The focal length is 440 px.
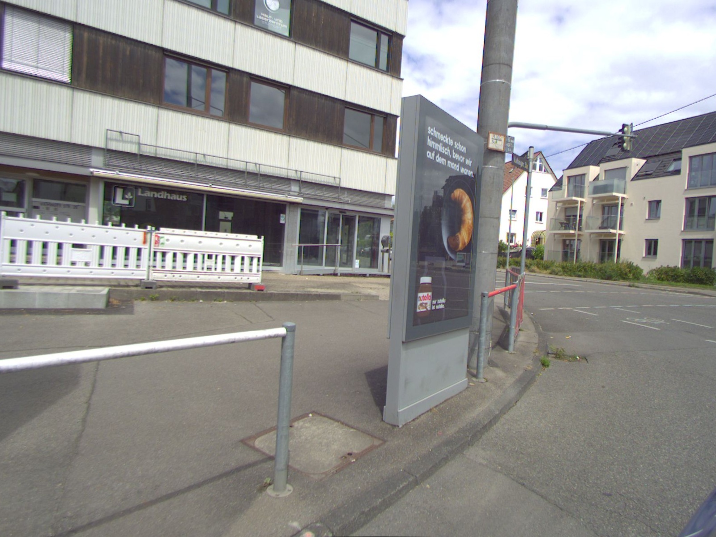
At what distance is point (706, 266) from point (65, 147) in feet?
109

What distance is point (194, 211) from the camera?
82.9 feet

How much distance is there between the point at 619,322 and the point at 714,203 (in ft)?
99.3

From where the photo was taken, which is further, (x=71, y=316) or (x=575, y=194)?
(x=575, y=194)

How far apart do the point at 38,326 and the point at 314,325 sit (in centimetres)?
368

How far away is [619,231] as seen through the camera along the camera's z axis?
33322 mm

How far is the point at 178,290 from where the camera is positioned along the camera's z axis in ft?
27.9

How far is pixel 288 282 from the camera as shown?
11.5 metres

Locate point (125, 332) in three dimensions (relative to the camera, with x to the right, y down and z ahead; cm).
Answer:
(-301, 80, 591)

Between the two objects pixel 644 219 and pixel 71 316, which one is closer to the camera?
pixel 71 316

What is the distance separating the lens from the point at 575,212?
38.4 metres

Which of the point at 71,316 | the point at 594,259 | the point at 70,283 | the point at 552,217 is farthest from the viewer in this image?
the point at 552,217

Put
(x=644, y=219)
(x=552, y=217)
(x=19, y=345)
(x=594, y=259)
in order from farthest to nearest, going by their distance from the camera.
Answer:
(x=552, y=217) > (x=594, y=259) > (x=644, y=219) > (x=19, y=345)

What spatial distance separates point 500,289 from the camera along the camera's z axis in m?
5.41

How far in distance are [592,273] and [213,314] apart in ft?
99.9

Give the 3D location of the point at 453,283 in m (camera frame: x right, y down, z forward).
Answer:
(0.93, 0.13, 4.24)

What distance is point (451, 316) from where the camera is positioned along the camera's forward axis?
163 inches

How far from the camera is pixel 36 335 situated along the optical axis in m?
5.52

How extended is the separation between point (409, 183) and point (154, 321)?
15.8 ft

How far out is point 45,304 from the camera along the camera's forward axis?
6.96m

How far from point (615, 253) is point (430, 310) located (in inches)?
1444

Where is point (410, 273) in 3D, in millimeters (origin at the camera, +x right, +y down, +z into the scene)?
(428, 37, 3626)

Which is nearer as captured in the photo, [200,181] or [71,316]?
[71,316]
